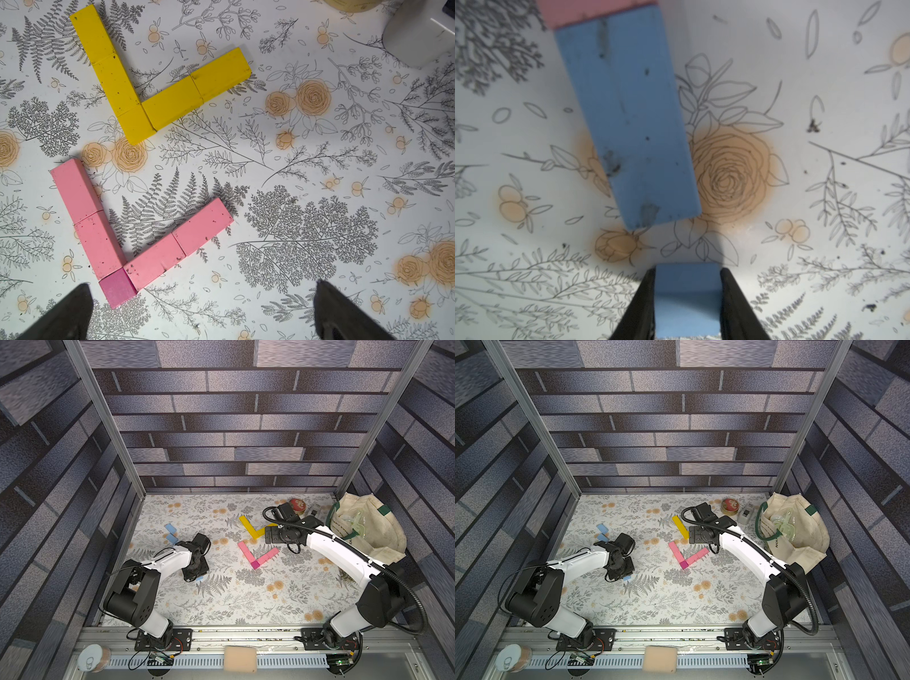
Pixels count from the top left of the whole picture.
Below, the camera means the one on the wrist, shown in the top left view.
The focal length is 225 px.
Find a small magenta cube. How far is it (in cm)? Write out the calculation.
Location: (117, 289)
Opposite edges: (109, 275), (125, 301)
Span in the image = sqrt((125 - 109)^2 + (301 - 275)^2) = 31 px
Physical span: about 3.0 cm
Depth = focal length * physical span / span in the image = 225 * 3.0 / 31 = 21.8 cm
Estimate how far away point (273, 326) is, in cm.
24.4
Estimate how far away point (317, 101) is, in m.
0.258
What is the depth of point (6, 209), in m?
0.256
